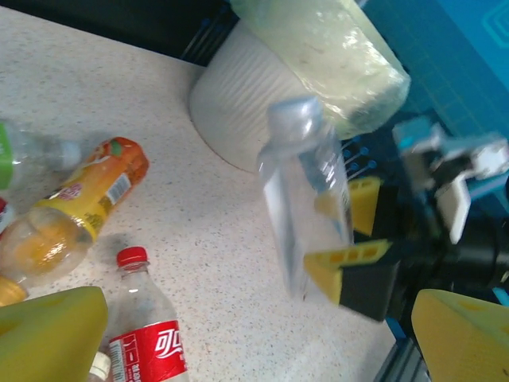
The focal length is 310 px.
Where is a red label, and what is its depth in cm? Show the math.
Pixel: (147, 354)
Opposite edges: (112, 362), (182, 348)
Span in the image = sqrt((182 - 112)**2 + (362 - 348)**2) = 71 px
Actual span ~ 5.9 cm
Depth = focal length * actual span / span in the image = 310 * 5.9 / 71 = 25.8 cm
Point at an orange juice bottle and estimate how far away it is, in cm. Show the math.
Pixel: (44, 244)
Opposite edges: (45, 198), (88, 247)
Span in the image = sqrt((88 - 45)**2 + (247 - 198)**2) = 65 px
Actual span ~ 5.7 cm
Depth = focal length * actual span / span in the image = 310 * 5.7 / 65 = 27.2 cm
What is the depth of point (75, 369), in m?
0.08
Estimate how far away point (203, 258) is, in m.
0.42
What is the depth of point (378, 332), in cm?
61.9
